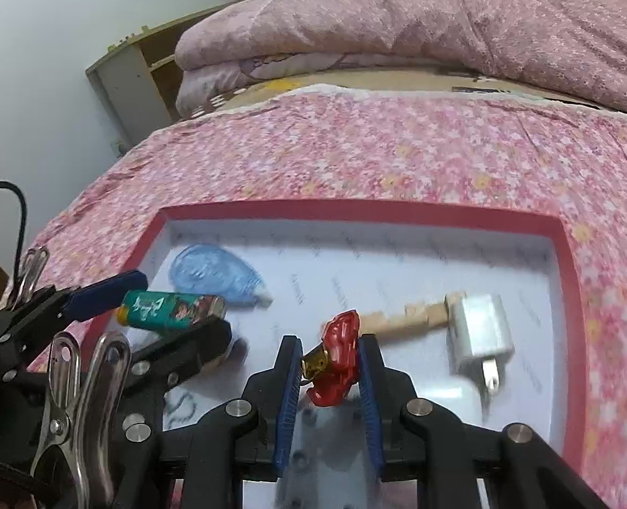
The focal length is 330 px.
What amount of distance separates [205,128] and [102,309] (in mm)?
381

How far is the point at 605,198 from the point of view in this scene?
0.610ft

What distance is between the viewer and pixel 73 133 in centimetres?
114.3

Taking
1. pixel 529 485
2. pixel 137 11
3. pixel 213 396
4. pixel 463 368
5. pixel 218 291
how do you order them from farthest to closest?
1. pixel 137 11
2. pixel 218 291
3. pixel 213 396
4. pixel 463 368
5. pixel 529 485

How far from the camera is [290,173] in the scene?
283mm

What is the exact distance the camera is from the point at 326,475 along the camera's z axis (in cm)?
12.8

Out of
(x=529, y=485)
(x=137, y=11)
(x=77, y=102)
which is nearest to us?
(x=529, y=485)

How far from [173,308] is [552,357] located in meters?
0.194

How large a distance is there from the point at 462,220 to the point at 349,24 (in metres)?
0.519

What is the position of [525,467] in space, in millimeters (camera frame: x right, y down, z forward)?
(47, 48, 51)

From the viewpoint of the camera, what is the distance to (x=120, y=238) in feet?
0.980

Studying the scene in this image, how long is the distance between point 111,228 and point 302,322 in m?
0.259

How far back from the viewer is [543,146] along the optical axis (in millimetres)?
252

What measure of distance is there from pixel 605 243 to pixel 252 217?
0.766ft

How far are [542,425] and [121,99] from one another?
172.4 centimetres

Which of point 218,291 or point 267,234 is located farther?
point 267,234

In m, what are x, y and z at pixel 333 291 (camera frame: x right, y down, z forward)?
(0.011, 0.021, 0.189)

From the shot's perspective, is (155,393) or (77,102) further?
(77,102)

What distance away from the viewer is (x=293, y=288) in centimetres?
19.8

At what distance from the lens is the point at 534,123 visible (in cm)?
27.8

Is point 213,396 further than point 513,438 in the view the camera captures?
Yes

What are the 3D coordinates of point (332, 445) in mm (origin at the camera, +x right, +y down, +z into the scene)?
(8, 89, 136)

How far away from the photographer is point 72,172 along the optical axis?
118.2 centimetres
